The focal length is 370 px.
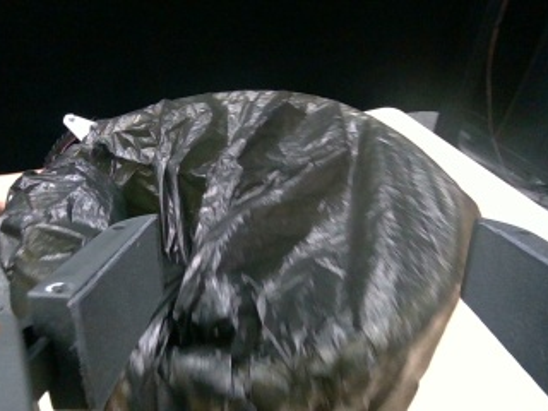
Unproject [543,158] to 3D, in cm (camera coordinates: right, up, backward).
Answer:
(110.5, 19.3, -151.1)

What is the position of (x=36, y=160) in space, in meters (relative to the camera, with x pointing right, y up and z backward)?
(-0.740, 0.142, -1.157)

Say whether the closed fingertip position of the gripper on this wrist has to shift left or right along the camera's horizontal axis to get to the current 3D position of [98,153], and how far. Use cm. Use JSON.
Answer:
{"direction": "left", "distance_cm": 11.5}

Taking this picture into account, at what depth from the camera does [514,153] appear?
1.586 metres

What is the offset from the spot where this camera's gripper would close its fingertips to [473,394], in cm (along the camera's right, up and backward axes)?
(15.5, -14.9, -19.1)

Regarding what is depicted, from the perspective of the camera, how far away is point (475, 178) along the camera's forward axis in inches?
20.73

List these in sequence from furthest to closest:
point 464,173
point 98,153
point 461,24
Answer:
point 461,24
point 464,173
point 98,153

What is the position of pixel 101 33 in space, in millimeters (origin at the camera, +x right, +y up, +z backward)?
(-472, 472, -1015)

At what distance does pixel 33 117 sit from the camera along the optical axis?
1.078 meters

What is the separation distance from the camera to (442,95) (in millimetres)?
1595

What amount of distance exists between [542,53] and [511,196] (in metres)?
1.213

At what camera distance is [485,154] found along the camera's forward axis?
66.12 inches

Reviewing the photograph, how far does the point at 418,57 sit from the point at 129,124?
148.4cm

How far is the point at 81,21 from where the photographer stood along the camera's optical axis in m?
0.981

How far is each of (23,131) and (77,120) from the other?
0.970 meters

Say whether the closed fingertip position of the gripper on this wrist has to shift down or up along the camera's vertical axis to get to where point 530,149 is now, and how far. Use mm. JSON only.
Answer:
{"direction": "up", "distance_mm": 238}

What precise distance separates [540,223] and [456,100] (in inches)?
48.97

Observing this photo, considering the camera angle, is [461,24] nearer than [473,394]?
No

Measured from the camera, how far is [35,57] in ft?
3.255

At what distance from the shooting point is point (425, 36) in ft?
4.629

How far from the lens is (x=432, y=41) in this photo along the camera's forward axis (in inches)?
56.58

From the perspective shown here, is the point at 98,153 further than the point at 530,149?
No

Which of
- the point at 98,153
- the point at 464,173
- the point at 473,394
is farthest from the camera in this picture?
the point at 464,173

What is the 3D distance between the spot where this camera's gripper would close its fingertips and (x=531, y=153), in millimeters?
1789

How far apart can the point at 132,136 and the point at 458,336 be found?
32.5 cm

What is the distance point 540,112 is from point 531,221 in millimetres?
1278
